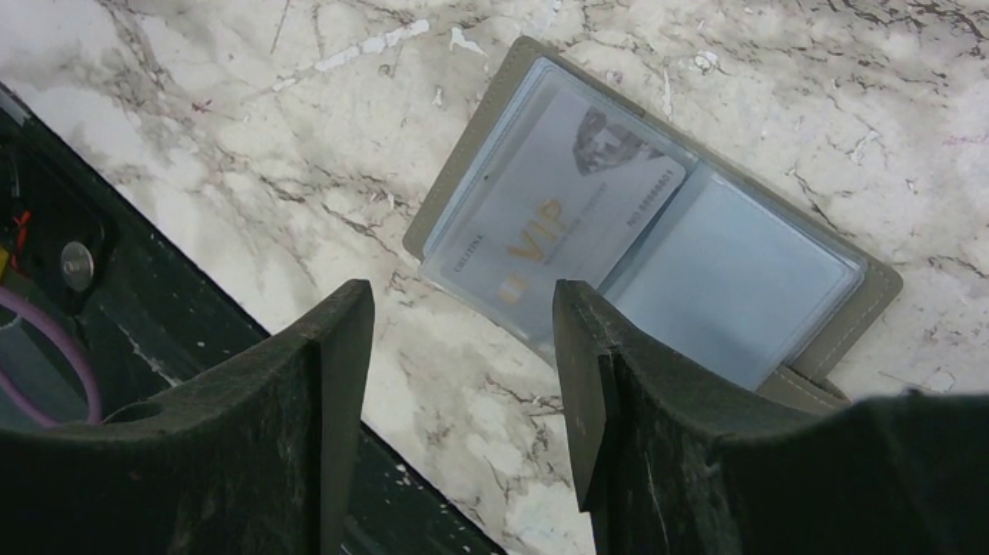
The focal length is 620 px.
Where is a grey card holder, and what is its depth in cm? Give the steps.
Location: (578, 193)
Opposite edges: (456, 145), (825, 378)
Apparent size = √((825 − 456)² + (378 − 145)²) = 436 px
Physical size ≈ 16.0 cm
Distance = focal length × physical size ÷ apparent size = 620 × 16.0 ÷ 436 = 22.8 cm
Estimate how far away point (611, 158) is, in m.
0.221
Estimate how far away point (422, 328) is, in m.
0.277
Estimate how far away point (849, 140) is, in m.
0.203
